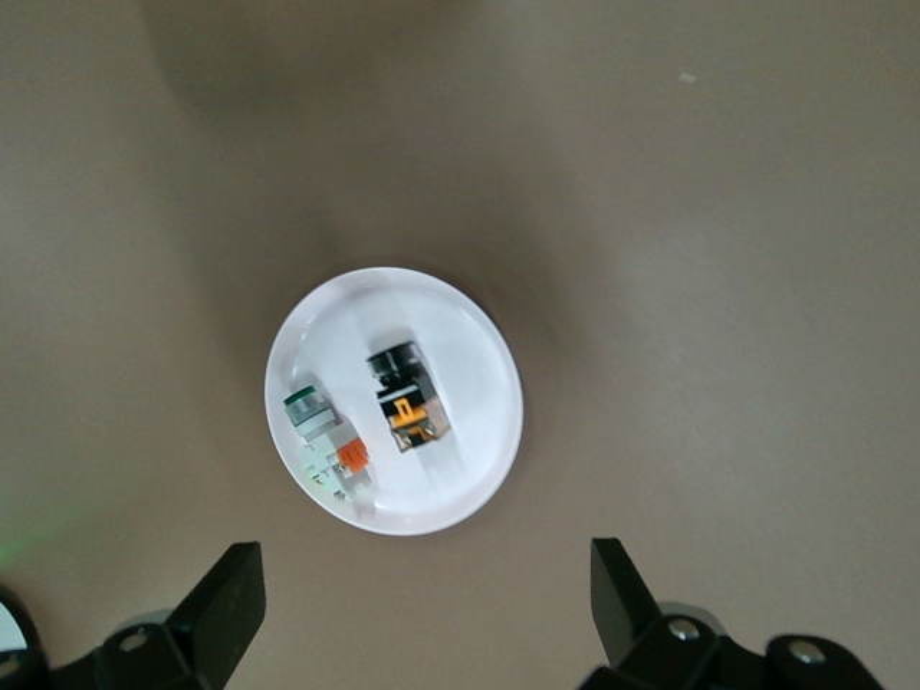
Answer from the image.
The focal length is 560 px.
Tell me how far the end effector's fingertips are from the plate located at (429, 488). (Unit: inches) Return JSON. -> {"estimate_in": 9.0}
